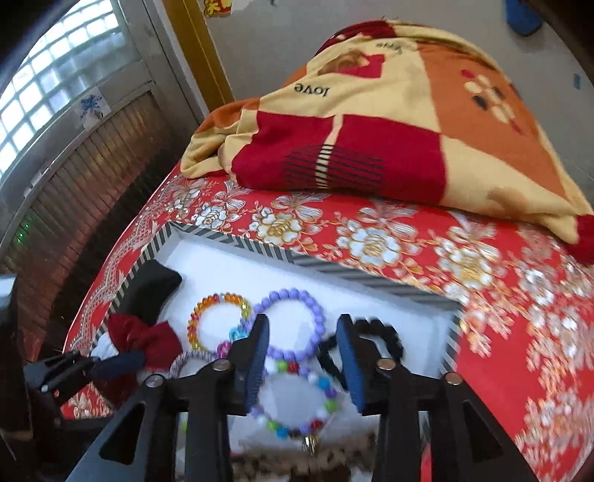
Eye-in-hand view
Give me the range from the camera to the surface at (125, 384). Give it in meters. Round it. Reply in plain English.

Approximately 0.15 m.

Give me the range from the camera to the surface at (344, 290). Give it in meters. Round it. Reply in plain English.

Approximately 0.20 m.

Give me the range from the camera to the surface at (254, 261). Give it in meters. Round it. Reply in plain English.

Approximately 0.23 m.

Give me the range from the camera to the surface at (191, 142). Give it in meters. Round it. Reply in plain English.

Approximately 0.36 m.

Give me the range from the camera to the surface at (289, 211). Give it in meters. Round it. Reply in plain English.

Approximately 0.27 m.

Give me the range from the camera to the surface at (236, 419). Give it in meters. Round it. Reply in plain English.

Approximately 0.15 m.

